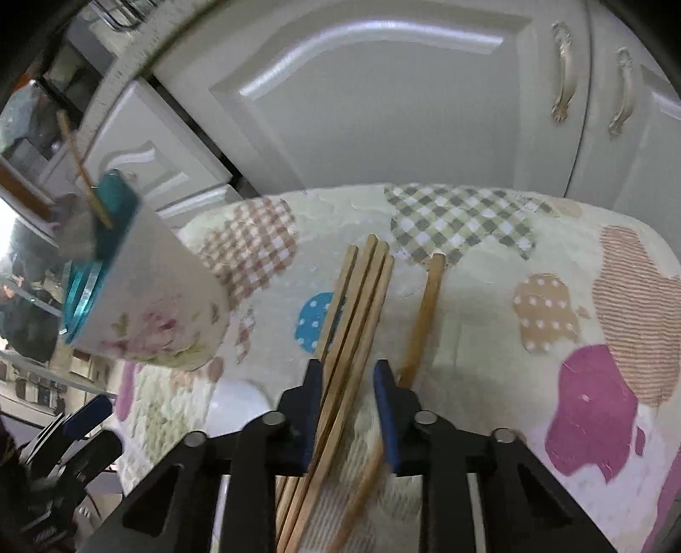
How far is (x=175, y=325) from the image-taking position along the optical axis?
0.148 meters

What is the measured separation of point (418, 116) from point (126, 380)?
44.2 cm

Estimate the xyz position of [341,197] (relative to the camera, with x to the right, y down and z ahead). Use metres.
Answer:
(-0.002, -0.086, 0.205)

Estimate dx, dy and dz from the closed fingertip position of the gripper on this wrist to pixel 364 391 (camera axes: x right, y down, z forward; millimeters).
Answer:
(11, 14, 11)

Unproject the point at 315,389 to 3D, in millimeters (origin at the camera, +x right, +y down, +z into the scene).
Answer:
(-11, 35, 100)

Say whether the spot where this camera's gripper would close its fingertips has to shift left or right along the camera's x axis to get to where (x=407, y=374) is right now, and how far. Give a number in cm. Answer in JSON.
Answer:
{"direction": "right", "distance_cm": 3.3}

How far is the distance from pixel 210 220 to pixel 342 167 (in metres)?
0.173

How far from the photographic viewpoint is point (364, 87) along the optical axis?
183 millimetres

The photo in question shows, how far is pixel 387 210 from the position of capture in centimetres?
18.2

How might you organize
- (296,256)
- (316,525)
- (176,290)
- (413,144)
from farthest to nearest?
(413,144), (296,256), (176,290), (316,525)

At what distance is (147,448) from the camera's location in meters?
0.180

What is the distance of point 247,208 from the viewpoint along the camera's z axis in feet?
0.809

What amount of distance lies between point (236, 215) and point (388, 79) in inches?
8.05

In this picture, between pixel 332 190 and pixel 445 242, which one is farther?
pixel 332 190

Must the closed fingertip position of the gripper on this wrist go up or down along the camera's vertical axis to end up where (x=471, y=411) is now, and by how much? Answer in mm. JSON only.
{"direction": "down", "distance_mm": 20}

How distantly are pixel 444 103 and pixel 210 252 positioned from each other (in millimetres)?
277

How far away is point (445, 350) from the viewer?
134 mm

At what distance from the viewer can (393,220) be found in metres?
0.177

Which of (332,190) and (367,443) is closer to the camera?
(367,443)

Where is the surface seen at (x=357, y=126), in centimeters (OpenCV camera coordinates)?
(1.5, -18.3, 23.0)

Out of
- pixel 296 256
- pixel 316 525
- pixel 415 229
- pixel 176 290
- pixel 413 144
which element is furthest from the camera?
pixel 413 144

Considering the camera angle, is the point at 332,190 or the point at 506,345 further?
the point at 332,190

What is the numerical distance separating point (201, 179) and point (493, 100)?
385 mm

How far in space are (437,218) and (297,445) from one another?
15.8cm

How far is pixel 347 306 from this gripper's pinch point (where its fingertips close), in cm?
4.6

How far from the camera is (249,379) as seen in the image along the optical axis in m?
0.170

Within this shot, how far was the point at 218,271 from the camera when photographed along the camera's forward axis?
8.94 inches
